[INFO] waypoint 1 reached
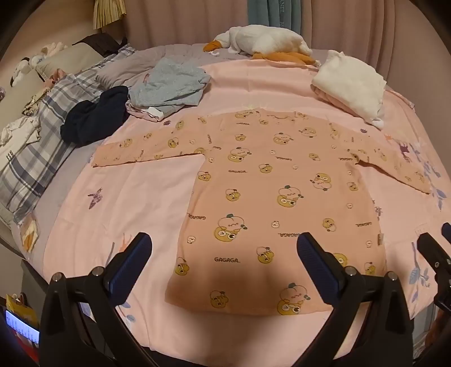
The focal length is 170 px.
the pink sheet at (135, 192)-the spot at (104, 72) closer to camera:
pink sheet at (135, 192)
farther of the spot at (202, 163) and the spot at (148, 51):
spot at (148, 51)
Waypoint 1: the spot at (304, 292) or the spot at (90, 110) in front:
spot at (304, 292)
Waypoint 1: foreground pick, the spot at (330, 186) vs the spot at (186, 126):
spot at (330, 186)
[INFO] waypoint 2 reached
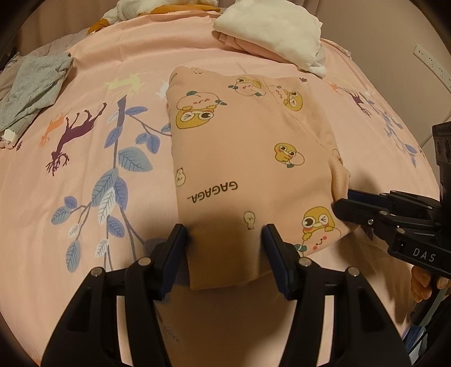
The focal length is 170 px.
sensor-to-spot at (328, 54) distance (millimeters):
395
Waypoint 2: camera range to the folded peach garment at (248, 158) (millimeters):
126
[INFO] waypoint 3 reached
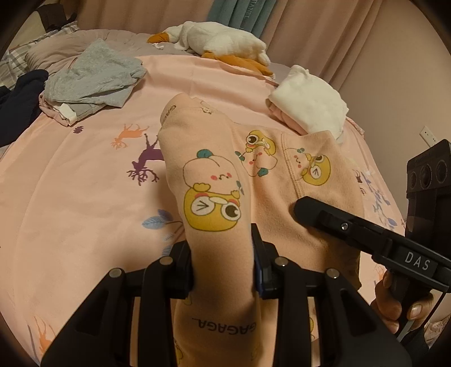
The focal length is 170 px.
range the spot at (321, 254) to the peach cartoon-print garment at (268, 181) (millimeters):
75
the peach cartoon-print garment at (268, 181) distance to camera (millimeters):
137
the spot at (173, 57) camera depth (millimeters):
399
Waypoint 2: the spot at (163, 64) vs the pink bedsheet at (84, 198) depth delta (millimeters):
146
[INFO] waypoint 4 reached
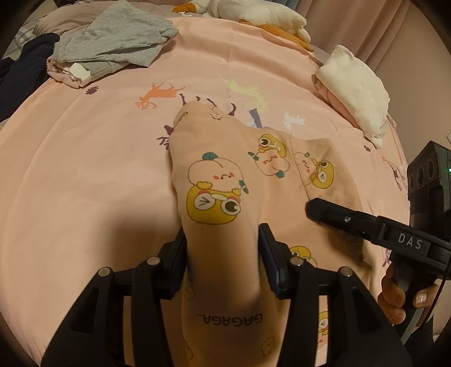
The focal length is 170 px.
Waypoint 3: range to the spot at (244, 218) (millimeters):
93
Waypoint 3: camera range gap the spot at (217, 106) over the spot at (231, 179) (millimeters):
343
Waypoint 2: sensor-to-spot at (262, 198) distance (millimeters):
117
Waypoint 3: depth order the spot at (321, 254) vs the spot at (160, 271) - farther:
spot at (321, 254)
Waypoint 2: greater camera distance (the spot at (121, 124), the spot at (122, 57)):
spot at (122, 57)
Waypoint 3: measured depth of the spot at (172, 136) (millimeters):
111
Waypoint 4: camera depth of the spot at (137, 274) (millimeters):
63
